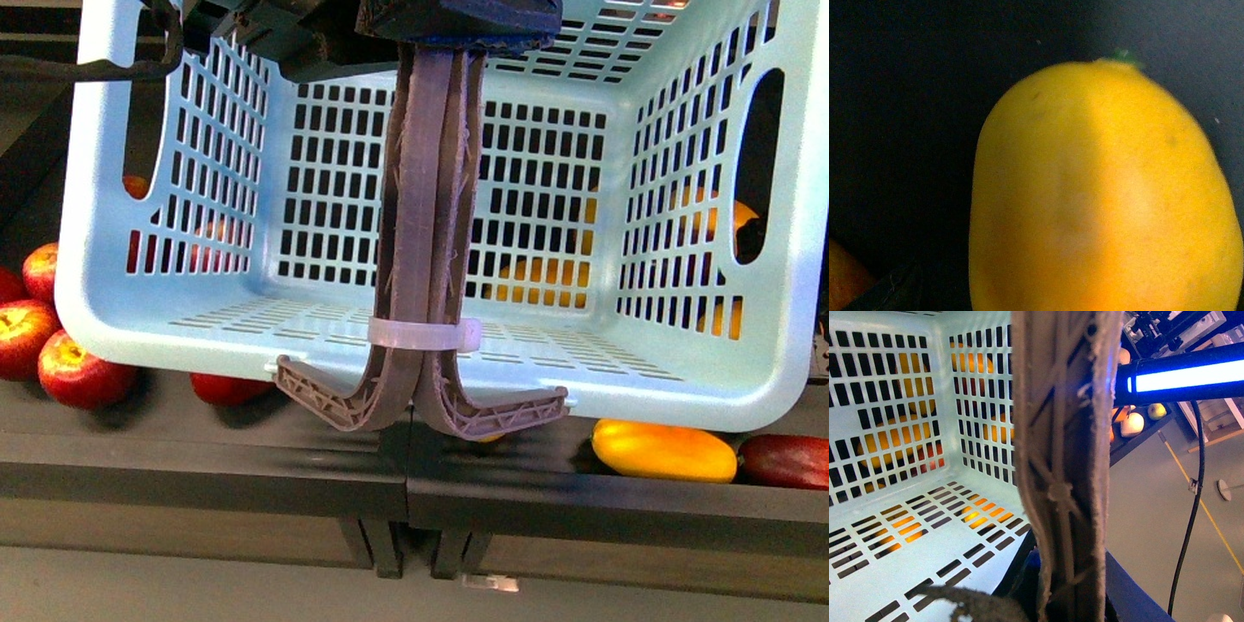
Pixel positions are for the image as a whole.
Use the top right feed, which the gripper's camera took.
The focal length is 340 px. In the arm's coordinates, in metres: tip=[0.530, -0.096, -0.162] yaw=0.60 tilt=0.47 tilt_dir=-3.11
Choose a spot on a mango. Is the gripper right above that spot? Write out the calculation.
Mango: pixel (1102, 234)
Going straight down, the gripper lands at: (1060, 271)
Error right in the picture ~ 0.018 m
Error up in the picture ~ 0.026 m
Picture right, in the arm's axes = (cos(yaw), sin(yaw)) = (cos(0.60), sin(0.60)) = (0.825, 0.565)
Picture up, in the arm's axes = (-sin(yaw), cos(yaw)) = (-0.565, 0.825)
Move = error right * picture right + error up * picture up = 0.018 * (0.825, 0.565) + 0.026 * (-0.565, 0.825) = (0.000, 0.032) m
Target = tip + move = (0.530, -0.096) + (0.000, 0.032) = (0.530, -0.064) m
Length of the move = sqrt(0.000**2 + 0.032**2) = 0.032 m
Lined up (within 0.02 m)? 0.032 >= 0.02, so no
